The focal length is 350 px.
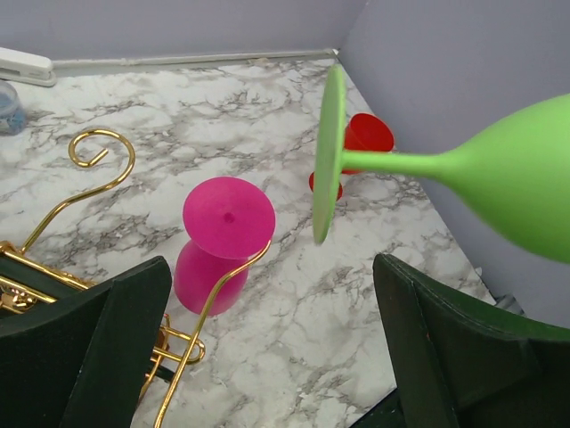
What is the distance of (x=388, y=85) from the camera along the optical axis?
0.86 meters

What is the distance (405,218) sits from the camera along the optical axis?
0.75 meters

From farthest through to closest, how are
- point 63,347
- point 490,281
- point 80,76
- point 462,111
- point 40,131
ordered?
point 490,281
point 462,111
point 80,76
point 40,131
point 63,347

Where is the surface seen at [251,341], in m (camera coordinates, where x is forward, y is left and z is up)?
(0.514, 0.054, -0.180)

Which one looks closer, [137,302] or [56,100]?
[137,302]

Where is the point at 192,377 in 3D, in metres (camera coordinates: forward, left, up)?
(0.463, 0.127, -0.212)

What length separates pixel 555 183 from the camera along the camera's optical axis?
0.440ft

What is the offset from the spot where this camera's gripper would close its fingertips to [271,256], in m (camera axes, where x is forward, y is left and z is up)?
(0.437, 0.021, -0.044)

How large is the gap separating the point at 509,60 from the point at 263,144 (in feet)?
1.58

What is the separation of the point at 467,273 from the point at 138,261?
2.149ft

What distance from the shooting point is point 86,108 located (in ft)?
1.88

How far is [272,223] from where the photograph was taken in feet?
0.95

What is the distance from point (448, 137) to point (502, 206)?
2.296 ft

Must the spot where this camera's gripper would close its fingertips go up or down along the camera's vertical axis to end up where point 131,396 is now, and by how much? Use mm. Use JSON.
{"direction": "down", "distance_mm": 38}

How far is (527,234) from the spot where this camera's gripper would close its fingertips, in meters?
0.11

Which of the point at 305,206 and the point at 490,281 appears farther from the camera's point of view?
the point at 490,281

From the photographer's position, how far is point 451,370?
82 mm

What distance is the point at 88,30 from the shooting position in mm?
578

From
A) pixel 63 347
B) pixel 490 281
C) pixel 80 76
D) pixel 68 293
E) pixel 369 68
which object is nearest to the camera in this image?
pixel 63 347

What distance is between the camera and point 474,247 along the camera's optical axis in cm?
79.3

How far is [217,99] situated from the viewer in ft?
2.27

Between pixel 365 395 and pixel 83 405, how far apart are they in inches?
21.38

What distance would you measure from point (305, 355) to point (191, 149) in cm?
39.6

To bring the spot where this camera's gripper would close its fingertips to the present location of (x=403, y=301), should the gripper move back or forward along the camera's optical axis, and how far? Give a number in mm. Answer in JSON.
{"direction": "back", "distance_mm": 36}

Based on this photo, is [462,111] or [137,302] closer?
[137,302]

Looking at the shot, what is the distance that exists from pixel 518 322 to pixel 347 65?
38.32 inches

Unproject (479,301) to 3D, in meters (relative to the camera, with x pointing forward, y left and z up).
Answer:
(0.092, -0.051, -0.022)
